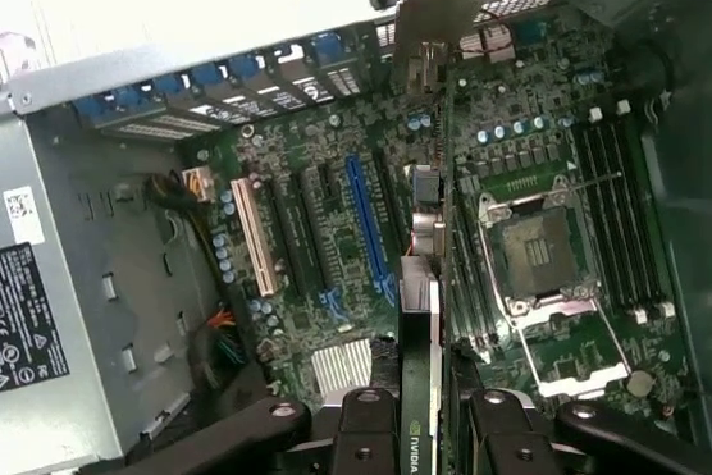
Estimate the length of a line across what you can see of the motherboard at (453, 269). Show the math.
Actual span ≈ 31.2 cm
Edge pixels: (250, 343), (650, 199)
Span in the image = √((650 - 250)² + (343 - 199)²) = 425 px
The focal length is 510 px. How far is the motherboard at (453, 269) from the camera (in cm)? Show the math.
Depth = focal length · actual span / span in the image = 510 · 31.2 / 425 = 37.4 cm
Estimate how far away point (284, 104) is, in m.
0.336
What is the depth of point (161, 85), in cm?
24.8
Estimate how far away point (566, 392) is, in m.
0.324
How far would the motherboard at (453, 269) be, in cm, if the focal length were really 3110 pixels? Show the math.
Depth = focal length · actual span / span in the image = 3110 · 31.2 / 425 = 228.3 cm
